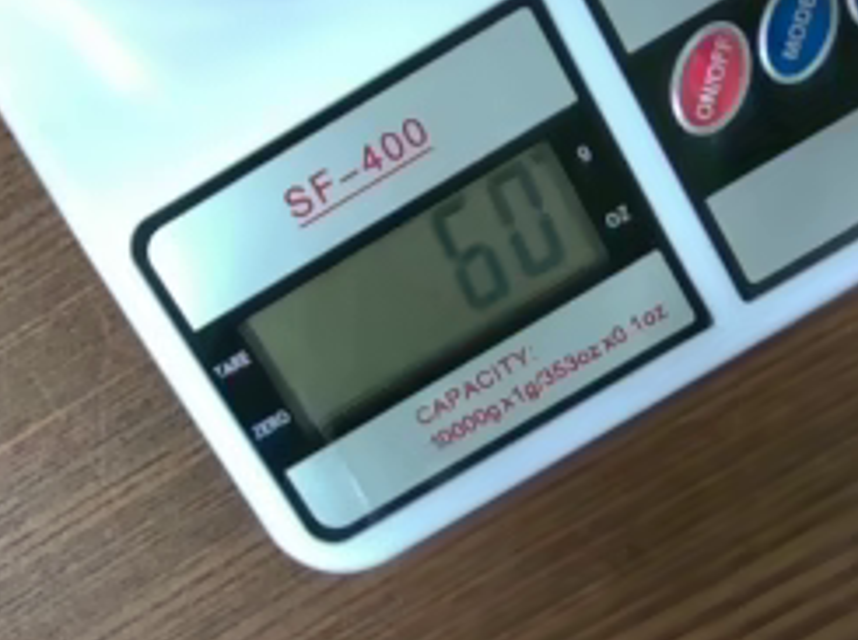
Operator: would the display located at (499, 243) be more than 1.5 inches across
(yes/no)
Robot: No
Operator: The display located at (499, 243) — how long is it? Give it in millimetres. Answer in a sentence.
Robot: The estimate for the length of the display located at (499, 243) is 50 millimetres.
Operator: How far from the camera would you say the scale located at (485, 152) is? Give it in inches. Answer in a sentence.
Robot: Looking through the camera, the scale located at (485, 152) is about 6.4 inches away.
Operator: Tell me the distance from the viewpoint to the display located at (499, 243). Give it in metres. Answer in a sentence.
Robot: The display located at (499, 243) sits 0.164 metres from the camera.
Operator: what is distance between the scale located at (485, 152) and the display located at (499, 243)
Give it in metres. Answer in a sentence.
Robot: The segment joining the scale located at (485, 152) and the display located at (499, 243) has a length of 0.013 metres.
